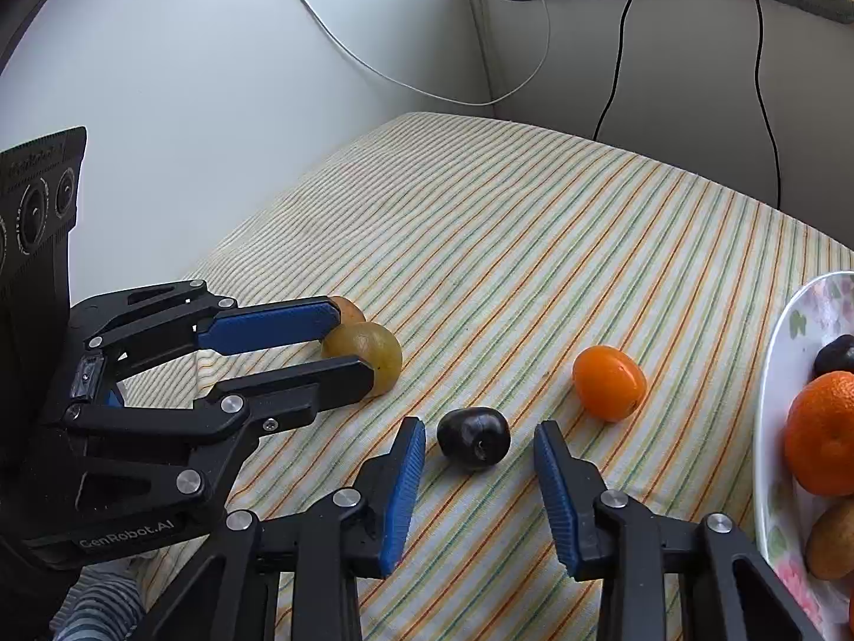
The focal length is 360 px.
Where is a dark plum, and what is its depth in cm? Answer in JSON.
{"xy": [473, 437], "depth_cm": 11.1}
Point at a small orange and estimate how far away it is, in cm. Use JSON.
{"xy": [609, 383], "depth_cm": 11.2}
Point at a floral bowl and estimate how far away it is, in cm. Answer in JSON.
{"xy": [774, 378], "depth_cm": 8.4}
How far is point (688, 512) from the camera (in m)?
0.096
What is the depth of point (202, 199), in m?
0.254
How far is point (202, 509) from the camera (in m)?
0.059
